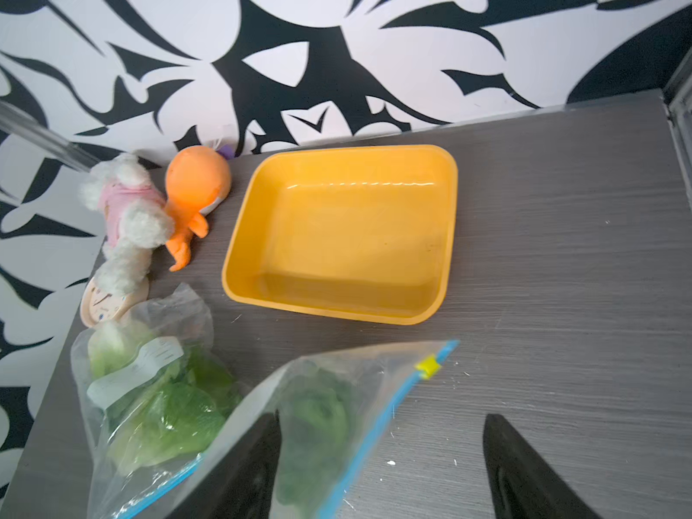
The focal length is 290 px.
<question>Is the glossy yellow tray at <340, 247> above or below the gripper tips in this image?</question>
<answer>above</answer>
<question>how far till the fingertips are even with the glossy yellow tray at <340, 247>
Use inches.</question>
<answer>14.9</answer>
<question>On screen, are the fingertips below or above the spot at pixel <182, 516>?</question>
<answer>above</answer>
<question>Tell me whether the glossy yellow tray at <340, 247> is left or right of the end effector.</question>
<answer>left</answer>
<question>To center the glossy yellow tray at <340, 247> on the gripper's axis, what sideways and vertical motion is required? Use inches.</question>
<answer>left: 3.4; down: 4.2</answer>
